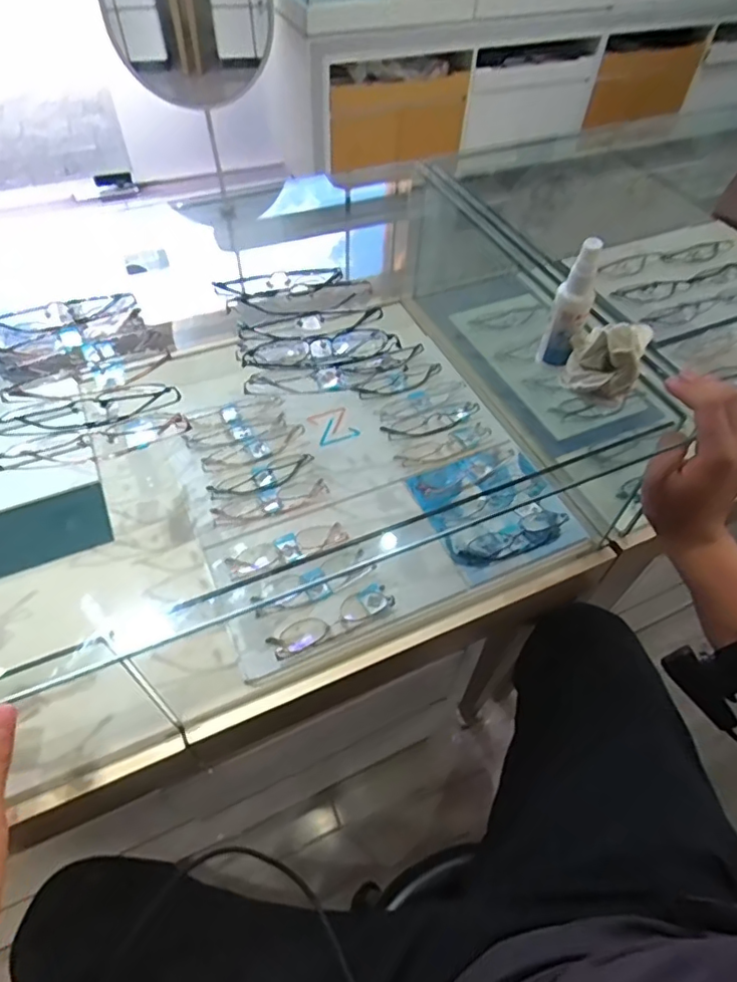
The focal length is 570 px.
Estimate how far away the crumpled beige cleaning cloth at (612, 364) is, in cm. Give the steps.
Edges: (635, 323), (597, 404)
Real size ≈ 7.5 cm
Size in the image = √((635 - 597)² + (404 - 323)²) = 89 px
Distance = focal length × real size / size in the image = 570 × 7.5 / 89 = 48.0 cm
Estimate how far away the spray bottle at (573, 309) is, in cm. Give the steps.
Edges: (594, 236), (551, 366)
Real size ≈ 11.4 cm
Size in the image = √((594 - 551)² + (366 - 236)²) = 137 px
Distance = focal length × real size / size in the image = 570 × 11.4 / 137 = 47.4 cm
